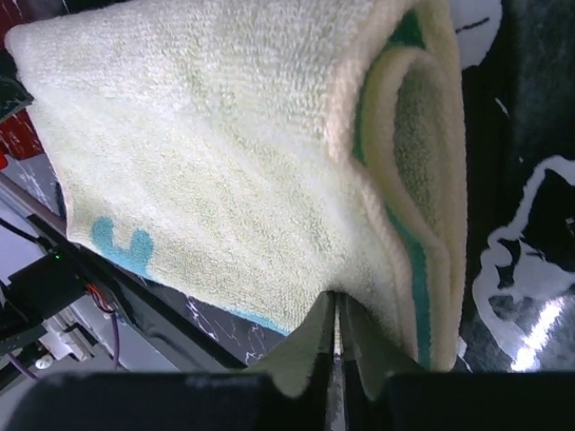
Q1. tool tip to the towel at 254,147, distance please
A1. 6.6 centimeters

